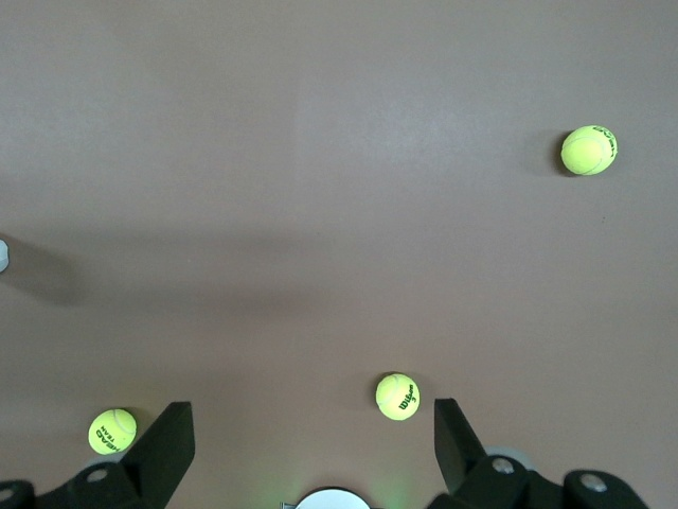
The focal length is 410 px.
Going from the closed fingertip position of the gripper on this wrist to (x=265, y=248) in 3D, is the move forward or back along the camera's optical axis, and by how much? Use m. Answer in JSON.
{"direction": "forward", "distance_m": 0.468}

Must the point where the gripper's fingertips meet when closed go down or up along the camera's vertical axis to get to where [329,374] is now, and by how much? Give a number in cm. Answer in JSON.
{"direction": "down", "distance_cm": 13.5}

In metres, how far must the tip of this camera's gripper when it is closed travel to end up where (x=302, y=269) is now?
0.478

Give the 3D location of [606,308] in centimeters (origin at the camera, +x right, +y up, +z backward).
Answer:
(41.9, -8.2, -64.3)

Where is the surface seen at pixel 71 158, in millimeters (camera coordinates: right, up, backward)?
(-403, 146, -606)

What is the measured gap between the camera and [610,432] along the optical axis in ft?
2.250

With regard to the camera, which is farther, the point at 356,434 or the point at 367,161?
the point at 356,434

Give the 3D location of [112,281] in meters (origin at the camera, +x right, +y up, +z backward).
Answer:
(-0.362, -0.040, -0.644)

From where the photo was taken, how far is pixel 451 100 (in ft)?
1.917

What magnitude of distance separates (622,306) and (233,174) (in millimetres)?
638

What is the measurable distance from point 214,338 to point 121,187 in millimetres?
273

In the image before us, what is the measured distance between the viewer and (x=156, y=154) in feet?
1.981

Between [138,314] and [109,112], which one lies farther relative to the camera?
[138,314]

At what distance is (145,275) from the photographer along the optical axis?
642 millimetres

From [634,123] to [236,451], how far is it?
2.655 ft

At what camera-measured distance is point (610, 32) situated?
0.562m

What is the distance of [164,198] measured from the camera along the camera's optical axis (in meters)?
0.618

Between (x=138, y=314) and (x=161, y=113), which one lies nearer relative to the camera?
(x=161, y=113)

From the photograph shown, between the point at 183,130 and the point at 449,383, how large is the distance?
1.873 ft

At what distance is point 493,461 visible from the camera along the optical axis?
0.106m

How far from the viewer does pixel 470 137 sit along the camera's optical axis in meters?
0.595

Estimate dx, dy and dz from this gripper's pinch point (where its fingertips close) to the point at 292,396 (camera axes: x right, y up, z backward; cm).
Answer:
(-7.0, -17.2, -51.6)

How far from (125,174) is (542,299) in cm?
66.9

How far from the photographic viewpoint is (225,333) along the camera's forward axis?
660 millimetres

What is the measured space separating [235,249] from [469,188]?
0.366 meters
